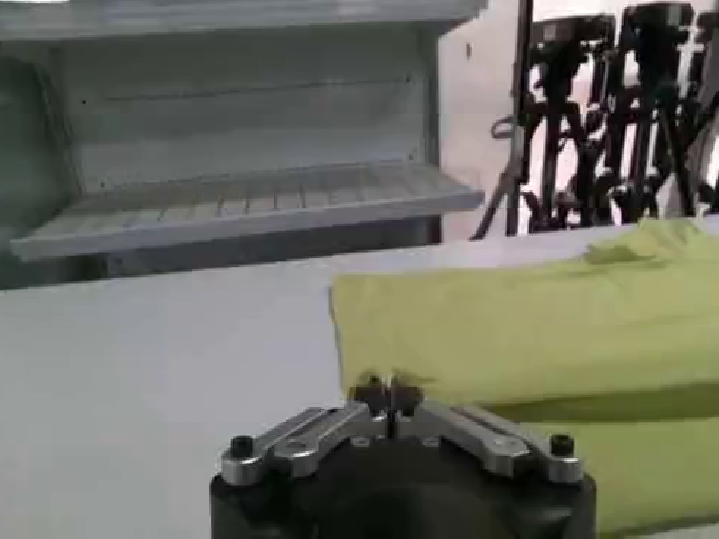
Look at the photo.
1. Work out whether the surface at 504,94 or the surface at 261,188 is the more distant one.
The surface at 504,94.
2. How far from the camera would you say the surface at 174,120 is?
Roughly 1147 millimetres.
3. In this picture, how far from the camera is the surface at 191,75?
Roughly 1121 millimetres.
4. From the surface at 191,75, how far is the surface at 442,129?
Roughly 638 millimetres.
5. How far off is the surface at 442,129 from whoever took this picture?
Roughly 1273 millimetres.
6. From the camera's point of view, is the surface at 233,66 more than 2000 millimetres away? Write 1 for yes and 0 for no.
0
7. What distance separates the surface at 138,95 from the camera?
Roughly 1115 millimetres.
